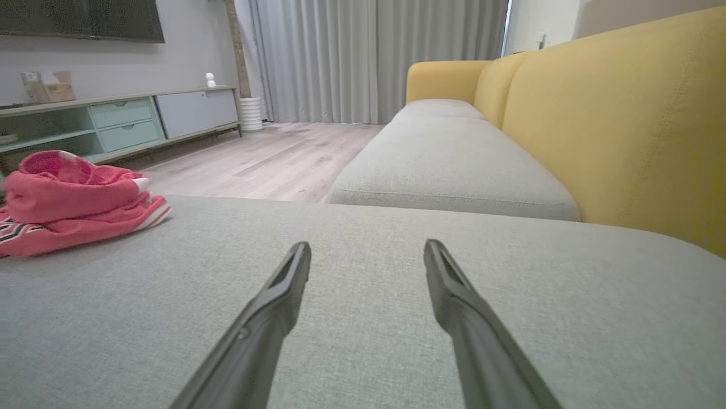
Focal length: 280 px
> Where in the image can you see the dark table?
dark table not visible
> Does this frame include the garment? Yes or no?
yes
